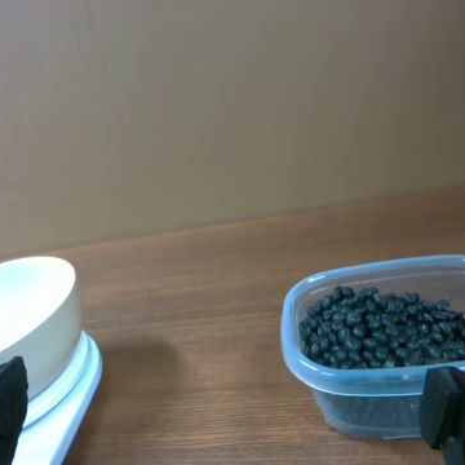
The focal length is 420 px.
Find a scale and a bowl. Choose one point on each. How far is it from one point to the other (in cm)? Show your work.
Scale: at (58, 406), depth: about 32.5 cm
Bowl: at (368, 399), depth: about 24.4 cm
Difference across the image: about 21.8 cm
Depth difference = 32.5 - 24.4 = 8.1 cm
Straight-line distance = sqrt(difference across the image^2 + depth difference^2) = sqrt(21.8^2 + 8.1^2) = 23.3 cm
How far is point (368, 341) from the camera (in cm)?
26.8
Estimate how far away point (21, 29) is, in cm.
55.0
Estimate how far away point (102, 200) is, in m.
0.653
